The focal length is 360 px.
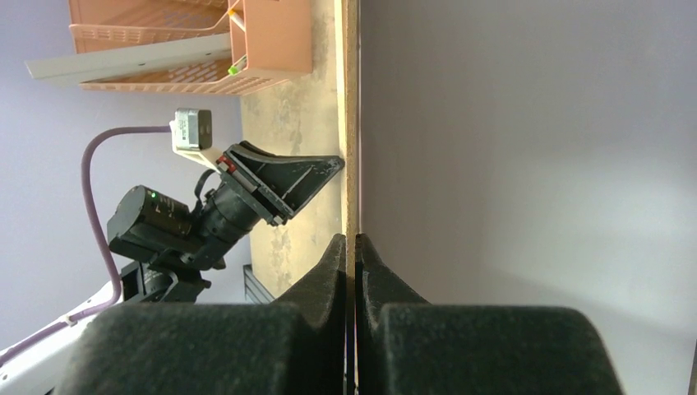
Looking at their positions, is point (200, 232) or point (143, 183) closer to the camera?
point (200, 232)

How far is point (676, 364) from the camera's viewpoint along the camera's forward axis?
7.25 inches

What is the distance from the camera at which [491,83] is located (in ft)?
0.811

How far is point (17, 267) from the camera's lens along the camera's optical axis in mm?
651

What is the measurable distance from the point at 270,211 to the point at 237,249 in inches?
21.44

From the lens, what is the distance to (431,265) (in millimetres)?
318

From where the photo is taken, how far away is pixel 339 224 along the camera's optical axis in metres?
0.468

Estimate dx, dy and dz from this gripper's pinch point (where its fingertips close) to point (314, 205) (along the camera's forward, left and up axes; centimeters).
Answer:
(37.3, 5.8, 1.3)

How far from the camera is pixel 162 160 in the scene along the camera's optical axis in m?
0.743

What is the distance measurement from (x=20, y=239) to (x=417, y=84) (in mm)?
766

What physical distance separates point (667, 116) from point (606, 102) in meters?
0.029

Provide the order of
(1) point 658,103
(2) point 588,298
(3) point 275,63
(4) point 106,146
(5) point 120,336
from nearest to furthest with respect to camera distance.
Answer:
(5) point 120,336 → (1) point 658,103 → (2) point 588,298 → (3) point 275,63 → (4) point 106,146

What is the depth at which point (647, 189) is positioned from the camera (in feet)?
0.608

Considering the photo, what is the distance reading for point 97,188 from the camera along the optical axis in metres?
0.693

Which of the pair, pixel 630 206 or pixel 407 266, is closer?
pixel 630 206

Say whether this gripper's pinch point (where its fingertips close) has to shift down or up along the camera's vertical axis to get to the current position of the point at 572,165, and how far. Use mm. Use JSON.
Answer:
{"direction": "up", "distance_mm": 38}

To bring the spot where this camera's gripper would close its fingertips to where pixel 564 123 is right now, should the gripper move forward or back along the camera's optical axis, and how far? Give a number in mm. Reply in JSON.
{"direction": "forward", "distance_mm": 64}

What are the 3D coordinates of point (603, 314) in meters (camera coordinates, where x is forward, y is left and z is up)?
(0.210, -0.148, -0.066)

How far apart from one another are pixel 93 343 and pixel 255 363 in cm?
1.5

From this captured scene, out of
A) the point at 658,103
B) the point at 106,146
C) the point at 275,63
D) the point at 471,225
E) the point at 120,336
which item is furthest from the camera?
the point at 106,146

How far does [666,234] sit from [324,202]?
0.376m

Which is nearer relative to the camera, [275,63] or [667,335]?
[667,335]

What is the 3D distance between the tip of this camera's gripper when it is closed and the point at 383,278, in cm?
5.7

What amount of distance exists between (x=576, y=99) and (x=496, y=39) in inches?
2.76

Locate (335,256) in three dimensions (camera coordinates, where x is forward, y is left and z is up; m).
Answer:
(0.113, 0.006, -0.017)

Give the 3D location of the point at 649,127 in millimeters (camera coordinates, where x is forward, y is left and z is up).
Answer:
(181, -152, 39)

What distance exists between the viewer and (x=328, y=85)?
17.73 inches
